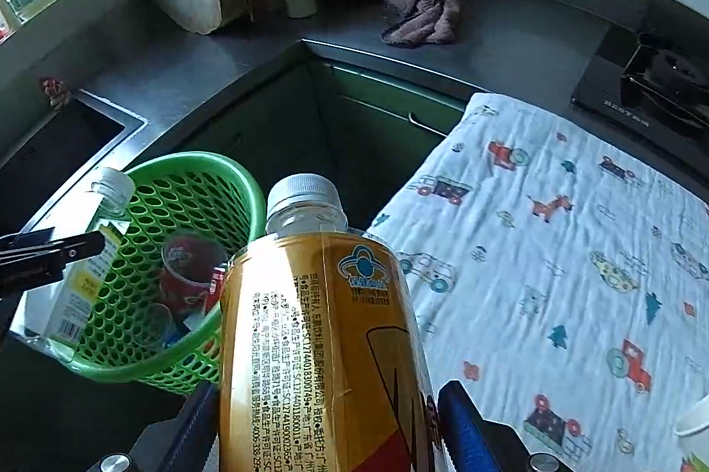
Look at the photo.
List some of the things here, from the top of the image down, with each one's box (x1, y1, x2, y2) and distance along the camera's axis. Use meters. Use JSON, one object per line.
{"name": "green plastic basket", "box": [70, 151, 266, 395], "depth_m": 0.444}
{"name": "white plastic lid", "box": [90, 167, 135, 209], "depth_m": 0.298}
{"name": "dish soap bottle", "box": [24, 168, 135, 362], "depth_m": 0.262}
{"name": "white plastic lid", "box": [267, 174, 344, 219], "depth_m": 0.144}
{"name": "red plastic cup", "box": [159, 231, 228, 318], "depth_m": 0.465}

